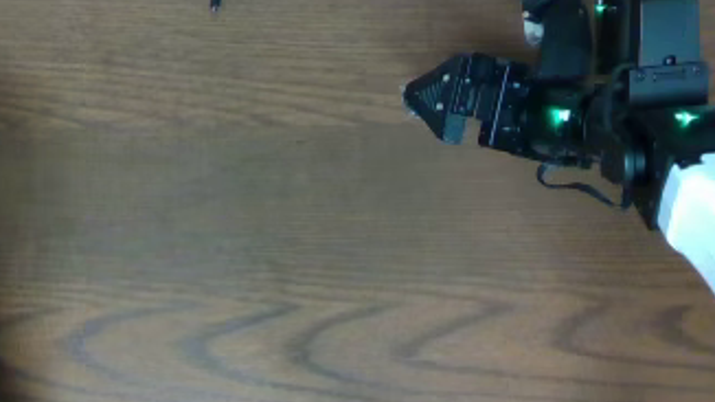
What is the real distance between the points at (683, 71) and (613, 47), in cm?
4.6
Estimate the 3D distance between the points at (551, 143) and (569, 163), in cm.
6.5
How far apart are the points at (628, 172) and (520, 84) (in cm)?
14.9
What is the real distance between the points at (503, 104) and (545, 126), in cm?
3.3
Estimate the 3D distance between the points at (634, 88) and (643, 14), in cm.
4.7
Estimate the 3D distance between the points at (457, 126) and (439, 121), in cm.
1.4
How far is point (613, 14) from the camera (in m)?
0.649
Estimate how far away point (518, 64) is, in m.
0.725
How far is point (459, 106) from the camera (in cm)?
72.9
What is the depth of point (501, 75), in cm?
72.5
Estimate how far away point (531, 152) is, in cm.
74.9
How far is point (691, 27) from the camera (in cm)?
62.3
